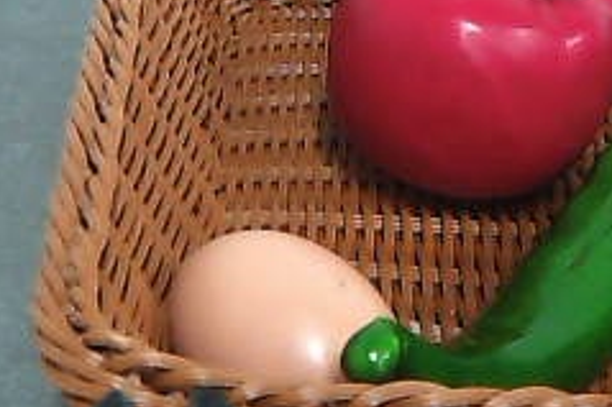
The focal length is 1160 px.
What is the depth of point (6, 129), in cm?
37.9
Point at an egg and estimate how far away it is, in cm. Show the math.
Position in the image: (265, 308)
Endpoints: (175, 275), (352, 334)
Size in pixels = sqrt((352 - 175)^2 + (334 - 275)^2) = 187 px
Physical size ≈ 4.1 cm
Depth = focal length * physical size / size in pixels = 1160 * 4.1 / 187 = 25.4 cm
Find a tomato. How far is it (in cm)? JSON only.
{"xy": [477, 60], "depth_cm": 29.1}
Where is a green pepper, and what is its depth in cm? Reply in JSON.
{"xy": [585, 290], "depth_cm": 26.3}
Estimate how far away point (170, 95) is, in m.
0.321
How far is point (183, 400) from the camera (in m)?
0.203
